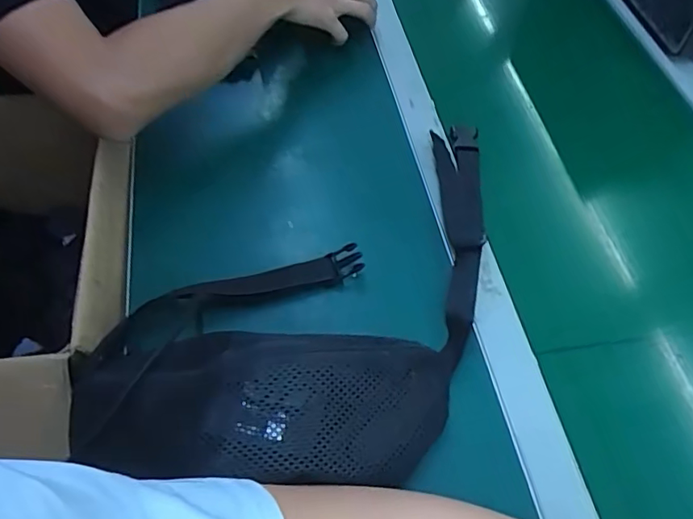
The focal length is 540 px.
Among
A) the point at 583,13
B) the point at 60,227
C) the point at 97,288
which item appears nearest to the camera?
the point at 97,288

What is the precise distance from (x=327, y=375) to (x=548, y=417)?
233 mm

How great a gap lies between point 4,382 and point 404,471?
30.8 cm

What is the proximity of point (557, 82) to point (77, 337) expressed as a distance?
1.572 metres

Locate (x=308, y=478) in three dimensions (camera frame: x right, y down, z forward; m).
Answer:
(-0.024, 0.137, 0.338)

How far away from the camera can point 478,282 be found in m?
0.480

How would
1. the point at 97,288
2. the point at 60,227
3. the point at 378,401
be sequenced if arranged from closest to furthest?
the point at 378,401 < the point at 97,288 < the point at 60,227

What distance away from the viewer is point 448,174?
0.566 m

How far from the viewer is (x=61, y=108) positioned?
49.6cm

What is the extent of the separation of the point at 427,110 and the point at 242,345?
381 mm

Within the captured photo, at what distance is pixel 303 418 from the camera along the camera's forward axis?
34.6cm

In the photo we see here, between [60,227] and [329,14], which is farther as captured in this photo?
[60,227]

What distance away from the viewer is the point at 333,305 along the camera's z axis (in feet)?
1.647

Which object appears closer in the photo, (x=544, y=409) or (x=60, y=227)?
(x=544, y=409)

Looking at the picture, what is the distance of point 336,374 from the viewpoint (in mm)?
360

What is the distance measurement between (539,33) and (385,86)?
1056 millimetres

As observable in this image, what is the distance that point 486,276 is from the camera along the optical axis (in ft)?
1.614

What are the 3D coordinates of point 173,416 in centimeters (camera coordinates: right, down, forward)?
(-11.2, 10.2, 34.9)

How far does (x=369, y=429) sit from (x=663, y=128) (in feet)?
4.556

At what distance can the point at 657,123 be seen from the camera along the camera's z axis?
1.408 metres

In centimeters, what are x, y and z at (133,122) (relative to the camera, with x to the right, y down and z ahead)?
(-19.3, -12.5, 48.9)

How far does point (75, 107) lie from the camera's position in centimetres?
48.7
